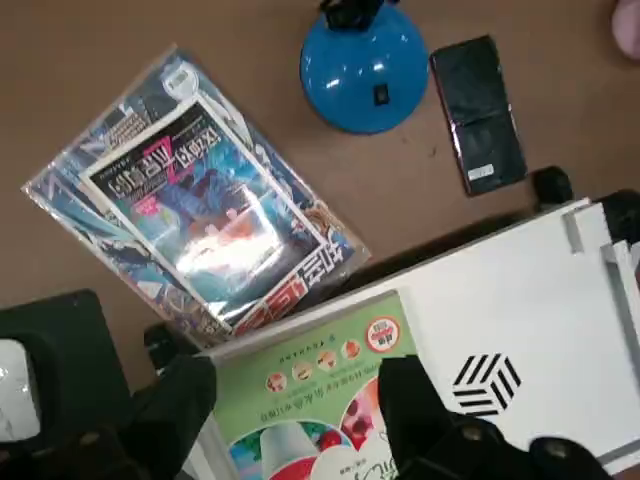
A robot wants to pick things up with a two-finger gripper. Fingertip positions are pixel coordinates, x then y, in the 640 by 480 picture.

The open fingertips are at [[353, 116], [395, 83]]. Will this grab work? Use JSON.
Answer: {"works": true}

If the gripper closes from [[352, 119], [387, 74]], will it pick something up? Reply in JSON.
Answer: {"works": true}

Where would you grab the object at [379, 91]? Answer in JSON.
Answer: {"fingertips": [[359, 104], [391, 96]]}

